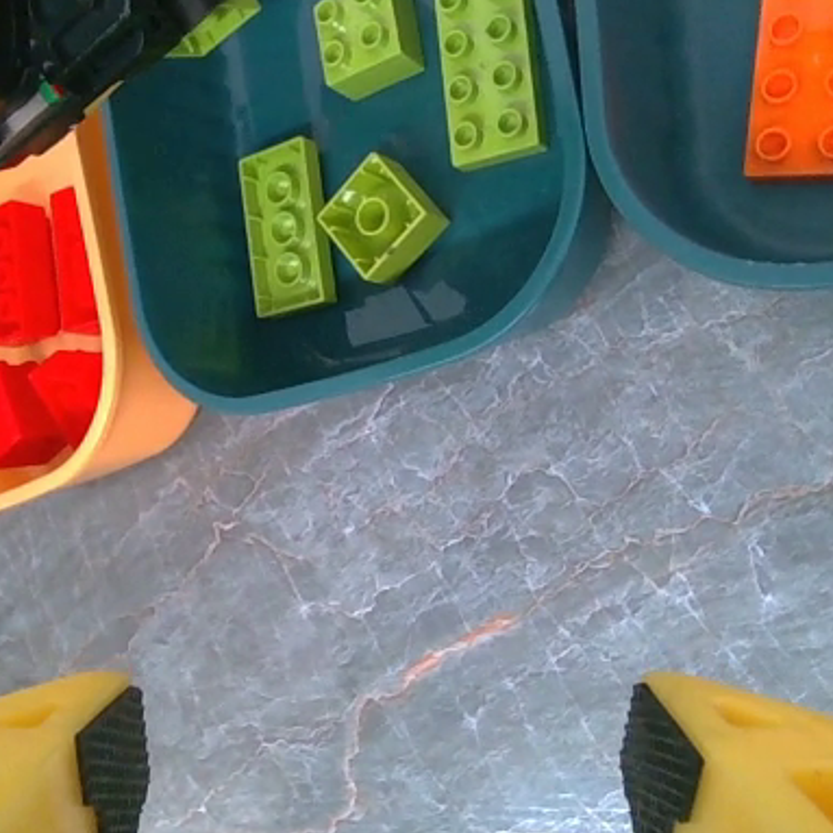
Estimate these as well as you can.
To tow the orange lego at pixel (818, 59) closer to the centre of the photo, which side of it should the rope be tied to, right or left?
left
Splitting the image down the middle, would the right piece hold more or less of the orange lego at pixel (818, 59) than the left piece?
more
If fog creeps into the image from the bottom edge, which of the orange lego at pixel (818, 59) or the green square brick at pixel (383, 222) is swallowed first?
the green square brick
